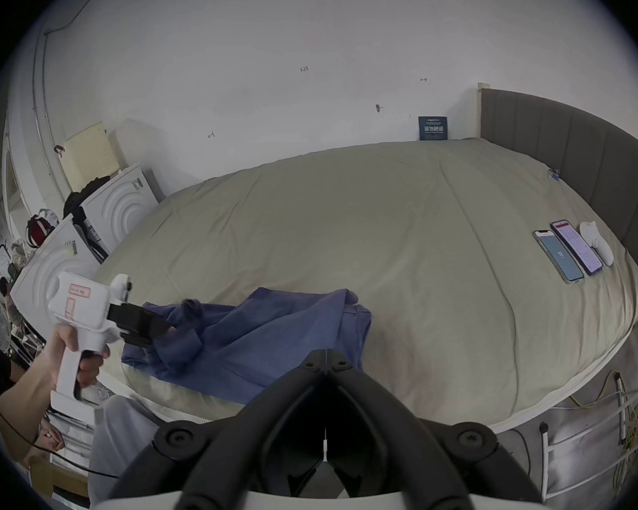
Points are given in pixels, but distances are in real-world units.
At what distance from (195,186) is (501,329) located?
57.64 inches

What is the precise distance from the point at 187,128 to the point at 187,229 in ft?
3.025

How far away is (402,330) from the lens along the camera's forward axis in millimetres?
247

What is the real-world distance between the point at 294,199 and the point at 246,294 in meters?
0.333

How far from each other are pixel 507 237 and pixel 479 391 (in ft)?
1.018

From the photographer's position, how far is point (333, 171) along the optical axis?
71.0 centimetres

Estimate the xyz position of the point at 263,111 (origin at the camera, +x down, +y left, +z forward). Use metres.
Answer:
(-0.798, 0.314, 0.986)

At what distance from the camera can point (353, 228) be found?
0.429m

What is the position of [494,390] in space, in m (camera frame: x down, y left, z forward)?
(0.154, -0.199, 0.151)

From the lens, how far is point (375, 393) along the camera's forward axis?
6.5 centimetres

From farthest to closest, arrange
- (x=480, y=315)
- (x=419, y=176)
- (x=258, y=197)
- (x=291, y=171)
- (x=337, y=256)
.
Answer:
(x=291, y=171) → (x=258, y=197) → (x=419, y=176) → (x=337, y=256) → (x=480, y=315)

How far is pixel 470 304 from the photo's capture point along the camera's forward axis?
244 mm

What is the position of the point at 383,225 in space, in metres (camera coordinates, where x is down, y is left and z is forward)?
(-0.062, -0.131, 0.417)

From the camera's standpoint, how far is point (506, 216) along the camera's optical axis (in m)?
0.348

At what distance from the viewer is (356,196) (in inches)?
20.88

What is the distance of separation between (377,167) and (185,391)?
2.529 feet

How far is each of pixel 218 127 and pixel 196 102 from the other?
0.236 metres

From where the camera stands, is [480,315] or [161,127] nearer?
[480,315]

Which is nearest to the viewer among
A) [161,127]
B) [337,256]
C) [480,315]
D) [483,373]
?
[483,373]

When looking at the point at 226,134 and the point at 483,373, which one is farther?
the point at 226,134

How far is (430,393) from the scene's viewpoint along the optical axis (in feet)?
0.588

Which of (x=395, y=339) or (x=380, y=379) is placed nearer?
(x=380, y=379)

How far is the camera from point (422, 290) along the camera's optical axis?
0.283 meters
